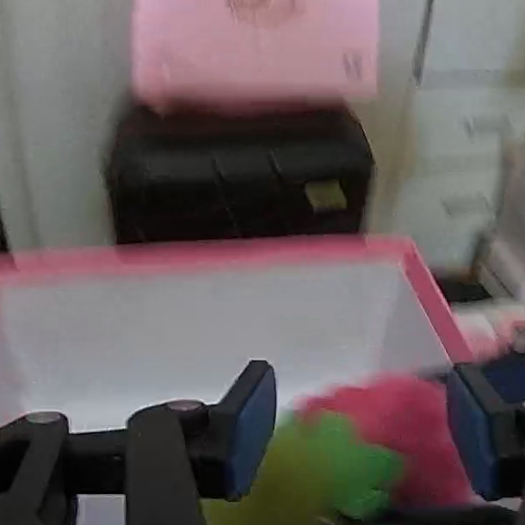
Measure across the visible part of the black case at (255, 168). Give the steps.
True span ≈ 35.4 cm
Edge pixels: (104, 175), (374, 163)
Span in the image = √((374 − 104)² + (175 − 163)²) = 270 px
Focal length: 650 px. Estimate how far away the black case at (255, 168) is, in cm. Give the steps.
Distance from the camera = focal length × true span ÷ span in the image = 650 × 35.4 ÷ 270 = 85.2 cm
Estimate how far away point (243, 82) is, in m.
0.785
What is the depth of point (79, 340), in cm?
29.0
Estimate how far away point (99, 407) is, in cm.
31.9
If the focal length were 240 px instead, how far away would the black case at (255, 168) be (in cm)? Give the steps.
Distance from the camera = focal length × true span ÷ span in the image = 240 × 35.4 ÷ 270 = 31.5 cm
